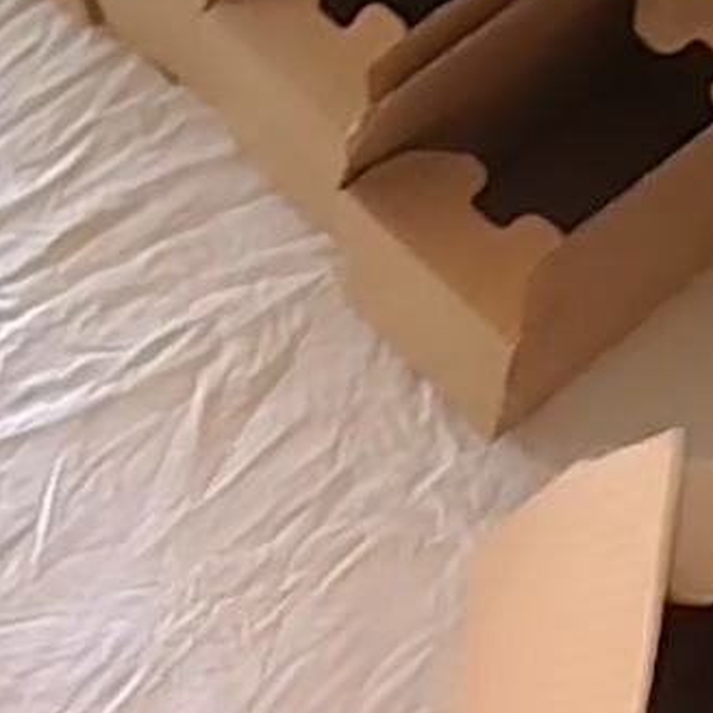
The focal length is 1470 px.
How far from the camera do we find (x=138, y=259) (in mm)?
755

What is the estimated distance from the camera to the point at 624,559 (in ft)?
1.467

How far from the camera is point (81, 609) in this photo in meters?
0.689

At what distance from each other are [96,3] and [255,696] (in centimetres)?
37.6

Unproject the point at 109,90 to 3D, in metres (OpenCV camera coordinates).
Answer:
(-0.132, -0.143, 0.790)

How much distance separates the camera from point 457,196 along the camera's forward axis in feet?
1.982

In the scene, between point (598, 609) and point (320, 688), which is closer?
point (598, 609)

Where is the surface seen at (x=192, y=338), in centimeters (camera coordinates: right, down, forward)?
(-8.1, -0.9, 73.5)

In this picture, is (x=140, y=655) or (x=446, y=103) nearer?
(x=446, y=103)

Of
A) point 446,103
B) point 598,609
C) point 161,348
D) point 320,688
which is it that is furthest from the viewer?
point 161,348

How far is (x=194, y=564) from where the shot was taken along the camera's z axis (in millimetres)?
692

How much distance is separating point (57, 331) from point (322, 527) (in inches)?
6.66

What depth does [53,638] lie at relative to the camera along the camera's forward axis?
2.246 feet

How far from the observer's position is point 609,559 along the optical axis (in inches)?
18.05

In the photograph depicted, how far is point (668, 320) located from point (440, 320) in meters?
0.116

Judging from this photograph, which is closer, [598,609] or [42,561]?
[598,609]

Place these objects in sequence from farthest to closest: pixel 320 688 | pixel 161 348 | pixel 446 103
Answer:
pixel 161 348 → pixel 320 688 → pixel 446 103

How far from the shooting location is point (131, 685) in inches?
26.50

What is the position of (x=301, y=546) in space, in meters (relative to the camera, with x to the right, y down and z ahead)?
(-0.026, 0.089, 0.692)

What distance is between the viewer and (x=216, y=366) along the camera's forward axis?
28.59 inches

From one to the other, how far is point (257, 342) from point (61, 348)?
0.321ft

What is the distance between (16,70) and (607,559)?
48.1 cm

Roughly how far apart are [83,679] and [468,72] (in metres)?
0.322
